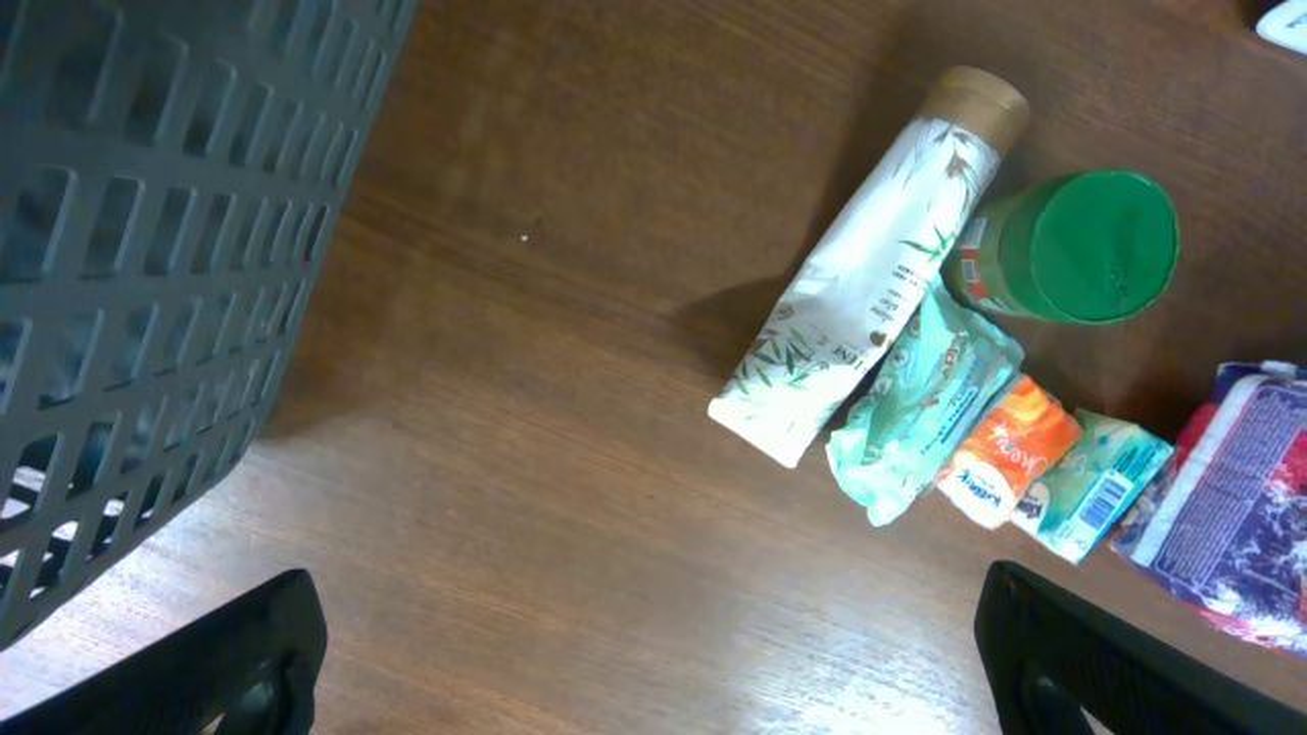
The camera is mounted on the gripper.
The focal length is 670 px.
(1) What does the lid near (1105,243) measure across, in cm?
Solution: Maybe 6.5 centimetres.
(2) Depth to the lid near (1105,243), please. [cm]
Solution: 28.0 centimetres.
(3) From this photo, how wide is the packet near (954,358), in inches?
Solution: The packet near (954,358): about 2.2 inches.
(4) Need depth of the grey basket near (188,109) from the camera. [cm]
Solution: The grey basket near (188,109) sits about 17.3 centimetres away.
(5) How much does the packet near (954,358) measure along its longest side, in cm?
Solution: Roughly 11.9 centimetres.
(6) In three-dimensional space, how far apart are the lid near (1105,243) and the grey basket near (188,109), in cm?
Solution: Around 33.3 centimetres.
